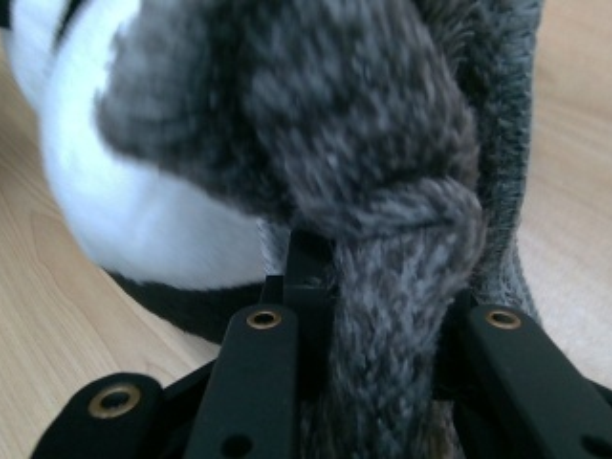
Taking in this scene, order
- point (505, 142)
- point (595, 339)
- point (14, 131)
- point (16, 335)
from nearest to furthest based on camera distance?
point (505, 142) → point (595, 339) → point (16, 335) → point (14, 131)

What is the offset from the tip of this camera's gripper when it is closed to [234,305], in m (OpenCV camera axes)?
(-0.034, 0.013, 0.009)

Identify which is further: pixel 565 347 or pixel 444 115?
pixel 565 347

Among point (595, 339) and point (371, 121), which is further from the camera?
point (595, 339)

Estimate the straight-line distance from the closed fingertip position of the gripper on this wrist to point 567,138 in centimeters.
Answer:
12.7

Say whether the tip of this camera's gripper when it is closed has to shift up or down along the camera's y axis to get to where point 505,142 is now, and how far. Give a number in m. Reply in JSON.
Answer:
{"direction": "up", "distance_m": 0.032}

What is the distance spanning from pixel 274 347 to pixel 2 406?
218 millimetres

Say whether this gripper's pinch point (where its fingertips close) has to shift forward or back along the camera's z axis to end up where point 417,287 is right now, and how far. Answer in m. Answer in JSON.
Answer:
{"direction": "back", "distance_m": 0.041}

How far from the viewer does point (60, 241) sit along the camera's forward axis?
0.784ft

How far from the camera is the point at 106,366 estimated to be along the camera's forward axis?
0.203 meters

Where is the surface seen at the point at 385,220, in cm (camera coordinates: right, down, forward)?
(1.4, -0.2, 7.4)

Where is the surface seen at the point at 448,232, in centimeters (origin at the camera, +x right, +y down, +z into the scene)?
(2.5, 0.1, 7.1)

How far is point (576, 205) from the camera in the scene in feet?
0.537

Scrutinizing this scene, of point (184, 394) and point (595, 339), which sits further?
point (595, 339)

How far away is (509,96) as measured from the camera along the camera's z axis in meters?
0.098

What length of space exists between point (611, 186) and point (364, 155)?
0.147 meters

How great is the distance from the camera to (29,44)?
16.9 centimetres

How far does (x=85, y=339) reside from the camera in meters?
0.212

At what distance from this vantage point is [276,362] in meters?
0.063

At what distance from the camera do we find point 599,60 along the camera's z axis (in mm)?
182

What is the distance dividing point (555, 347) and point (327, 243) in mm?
46

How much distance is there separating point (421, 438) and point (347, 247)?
1.41 inches

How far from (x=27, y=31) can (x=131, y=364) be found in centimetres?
14.8

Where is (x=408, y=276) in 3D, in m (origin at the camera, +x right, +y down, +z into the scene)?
(0.018, 0.008, 0.072)

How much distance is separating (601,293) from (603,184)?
0.046m

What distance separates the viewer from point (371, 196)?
7.3 cm

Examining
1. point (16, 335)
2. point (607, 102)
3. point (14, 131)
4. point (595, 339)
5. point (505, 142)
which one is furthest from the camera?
point (14, 131)
